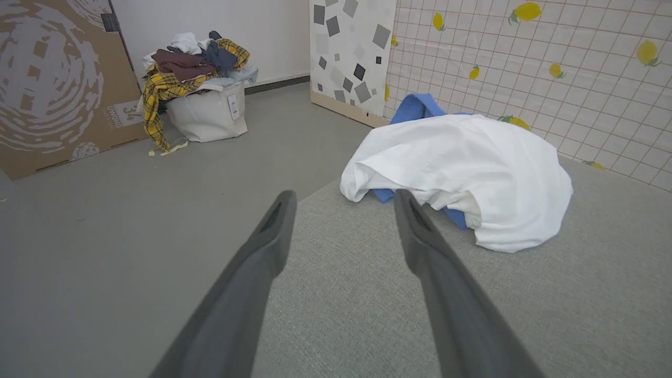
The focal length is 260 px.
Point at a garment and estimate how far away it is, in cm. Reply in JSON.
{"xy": [468, 163], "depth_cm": 26.5}
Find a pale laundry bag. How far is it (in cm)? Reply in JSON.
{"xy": [207, 112], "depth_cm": 111.2}
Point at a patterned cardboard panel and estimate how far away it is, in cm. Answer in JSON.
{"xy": [52, 83], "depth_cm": 89.2}
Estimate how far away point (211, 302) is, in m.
0.06
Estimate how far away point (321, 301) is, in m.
0.23
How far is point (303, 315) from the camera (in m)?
0.22
